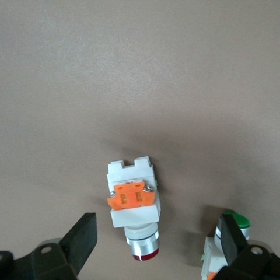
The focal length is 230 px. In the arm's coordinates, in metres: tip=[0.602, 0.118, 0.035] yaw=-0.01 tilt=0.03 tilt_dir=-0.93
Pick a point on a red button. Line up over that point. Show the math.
Red button: at (134, 206)
Spot straight below the gripper: (159, 219)
Error right in the image ≈ -0.019 m
Error up in the image ≈ 0.011 m
Image right, in the arm's axes = (cos(yaw), sin(yaw)) = (cos(-0.01), sin(-0.01)) = (1.000, -0.010)
Image up, in the arm's axes = (-sin(yaw), cos(yaw)) = (0.010, 1.000)
Move = error right * image right + error up * image up = -0.019 * (1.000, -0.010) + 0.011 * (0.010, 1.000) = (-0.019, 0.011) m
Target = tip + move = (0.602, 0.118) + (-0.019, 0.011) = (0.583, 0.129) m
Length of the move = sqrt((-0.019)^2 + 0.011^2) = 0.022 m
Lined up before moving (within 0.02 m)? 0.022 >= 0.02, so no
